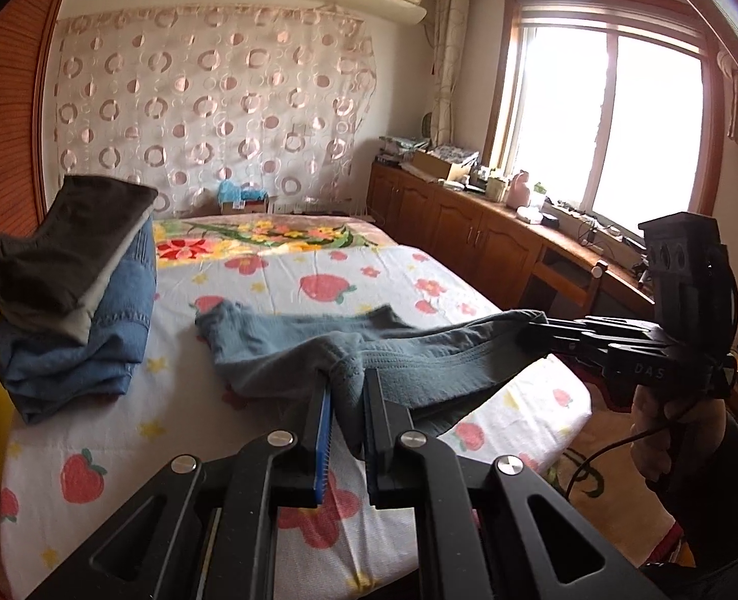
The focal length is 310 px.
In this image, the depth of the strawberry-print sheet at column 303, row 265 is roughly 0.5 meters.
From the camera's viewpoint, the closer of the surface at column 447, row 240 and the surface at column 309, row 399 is the surface at column 309, row 399.
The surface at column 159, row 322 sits 0.3 meters from the camera.
